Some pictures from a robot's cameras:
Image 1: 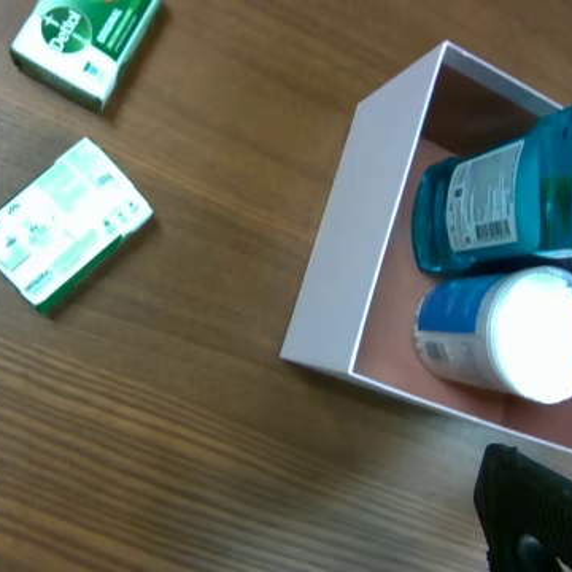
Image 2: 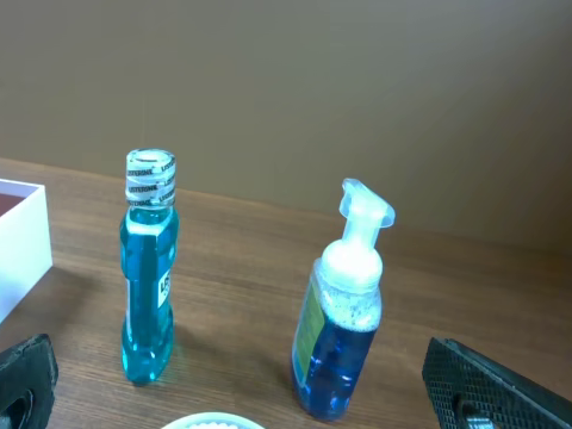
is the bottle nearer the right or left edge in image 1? right
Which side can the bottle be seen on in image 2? left
